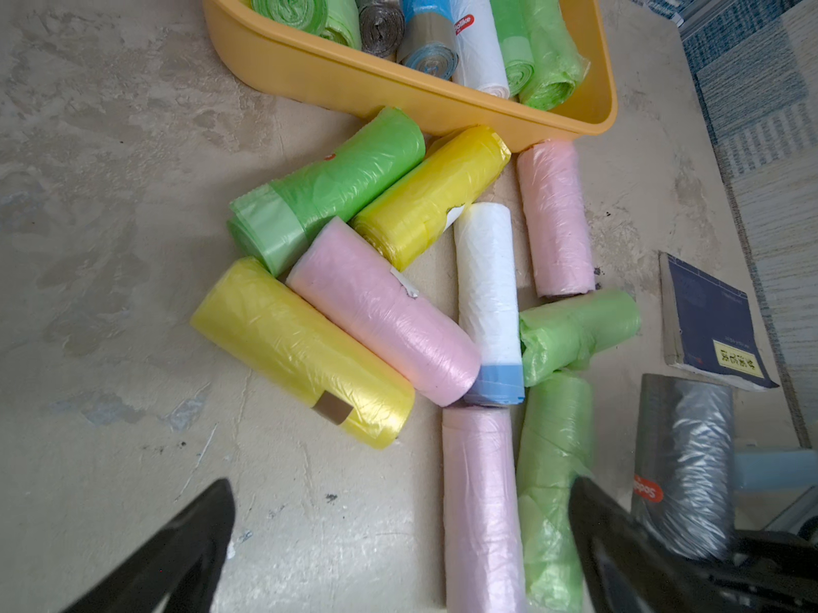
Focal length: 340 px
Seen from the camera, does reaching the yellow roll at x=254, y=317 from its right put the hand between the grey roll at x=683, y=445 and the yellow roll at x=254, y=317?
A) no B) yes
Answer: B) yes
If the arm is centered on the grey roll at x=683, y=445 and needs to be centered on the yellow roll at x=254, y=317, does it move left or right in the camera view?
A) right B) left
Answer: B) left
